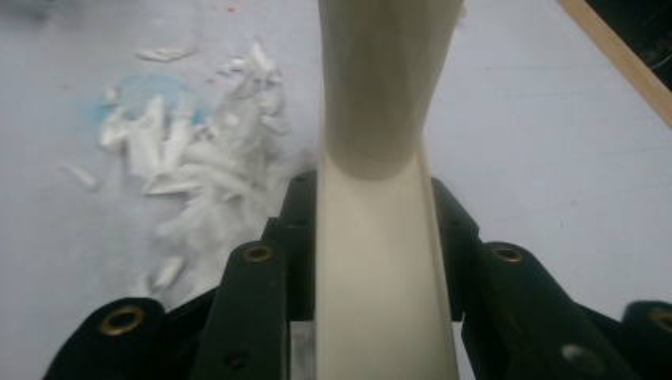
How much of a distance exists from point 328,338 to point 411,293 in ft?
0.063

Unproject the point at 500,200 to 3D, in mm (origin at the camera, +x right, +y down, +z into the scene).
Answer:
(98, 6, 205)

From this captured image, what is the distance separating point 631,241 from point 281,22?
269 mm

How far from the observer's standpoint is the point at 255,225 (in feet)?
0.515

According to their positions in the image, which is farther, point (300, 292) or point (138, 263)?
point (138, 263)

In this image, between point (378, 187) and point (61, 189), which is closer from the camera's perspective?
point (378, 187)

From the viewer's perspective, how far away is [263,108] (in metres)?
0.196

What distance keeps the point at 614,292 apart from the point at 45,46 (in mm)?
340

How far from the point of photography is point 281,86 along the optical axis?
0.681 feet

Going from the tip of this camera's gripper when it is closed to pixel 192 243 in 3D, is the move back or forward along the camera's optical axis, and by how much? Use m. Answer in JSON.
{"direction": "forward", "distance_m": 0.036}

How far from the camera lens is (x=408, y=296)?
2.83 inches

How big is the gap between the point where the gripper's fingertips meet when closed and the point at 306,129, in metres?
0.096

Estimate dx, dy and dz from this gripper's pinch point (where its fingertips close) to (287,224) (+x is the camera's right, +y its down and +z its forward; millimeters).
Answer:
(-20, 2, -30)

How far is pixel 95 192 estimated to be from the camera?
15.1cm

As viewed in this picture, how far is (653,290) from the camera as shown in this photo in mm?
199

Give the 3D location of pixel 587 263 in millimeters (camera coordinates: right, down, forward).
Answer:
(146, 43, 198)

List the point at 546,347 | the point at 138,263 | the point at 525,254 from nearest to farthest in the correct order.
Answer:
1. the point at 546,347
2. the point at 525,254
3. the point at 138,263

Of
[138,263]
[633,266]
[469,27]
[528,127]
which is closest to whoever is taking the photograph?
[138,263]

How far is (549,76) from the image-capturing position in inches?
11.21

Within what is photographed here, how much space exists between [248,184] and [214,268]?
43mm

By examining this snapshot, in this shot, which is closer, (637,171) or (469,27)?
(637,171)

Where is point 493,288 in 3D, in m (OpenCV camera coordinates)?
(0.029, 0.018, 0.063)

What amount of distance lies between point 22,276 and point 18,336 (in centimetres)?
2.2

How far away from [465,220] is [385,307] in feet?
0.102

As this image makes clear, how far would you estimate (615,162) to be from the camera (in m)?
0.249

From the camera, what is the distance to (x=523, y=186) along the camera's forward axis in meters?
0.216

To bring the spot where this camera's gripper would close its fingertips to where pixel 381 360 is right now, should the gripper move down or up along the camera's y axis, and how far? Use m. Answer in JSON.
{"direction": "down", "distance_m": 0.026}
